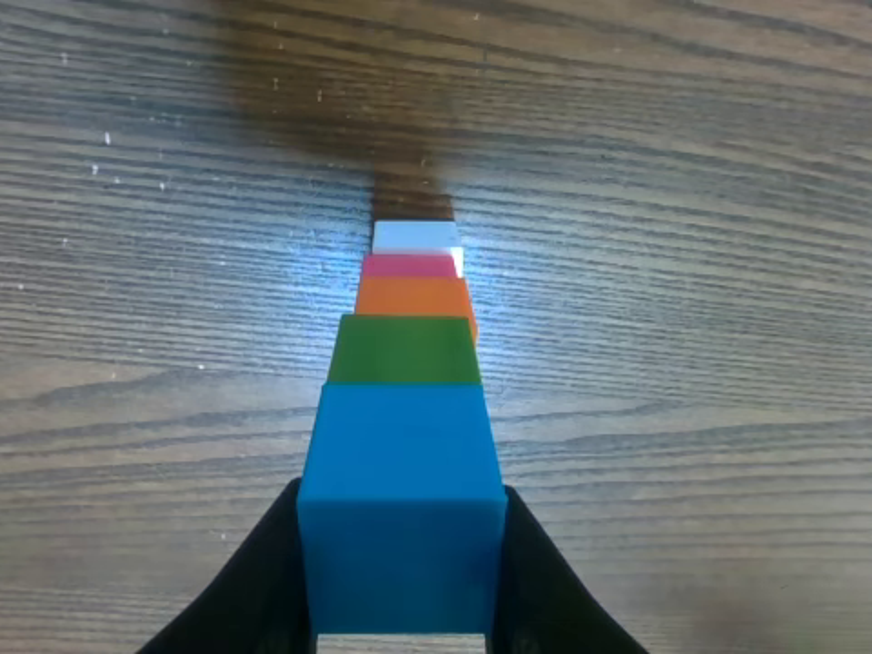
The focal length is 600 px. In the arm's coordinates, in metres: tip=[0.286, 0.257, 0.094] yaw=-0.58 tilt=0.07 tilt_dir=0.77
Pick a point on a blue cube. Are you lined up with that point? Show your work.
Blue cube: pixel (402, 491)
Going straight down, the gripper lands at: (402, 515)
Error right in the picture ≈ 0.000 m
Error up in the picture ≈ 0.019 m
Picture right, in the arm's axes = (cos(yaw), sin(yaw)) = (cos(-0.58), sin(-0.58)) = (0.836, -0.548)
Picture up, in the arm's axes = (-sin(yaw), cos(yaw)) = (0.548, 0.836)
Move = error right × picture right + error up × picture up = 0.000 × (0.836, -0.548) + 0.019 × (0.548, 0.836) = (0.010, 0.016) m
Target = tip + move = (0.286, 0.257) + (0.010, 0.016) = (0.296, 0.273) m
Length of the move = √(0.010² + 0.016²) = 0.019 m
Lined up (within 0.02 m)? 0.019 < 0.02, so yes
